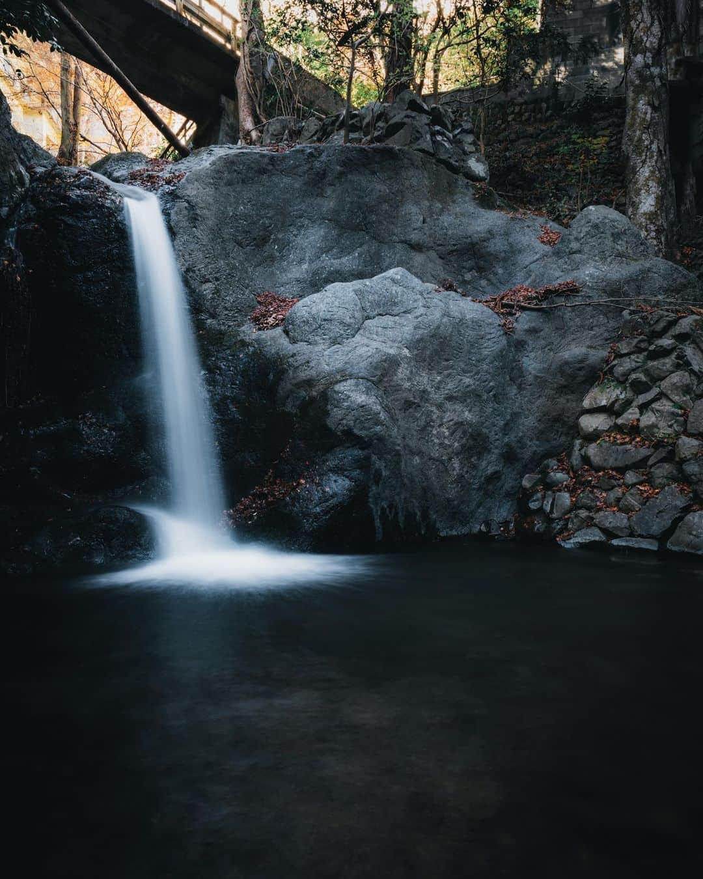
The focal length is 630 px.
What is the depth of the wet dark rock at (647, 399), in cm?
777.7
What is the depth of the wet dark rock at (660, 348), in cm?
804.7
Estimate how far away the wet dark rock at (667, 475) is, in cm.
720.3
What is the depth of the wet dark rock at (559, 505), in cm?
788.3
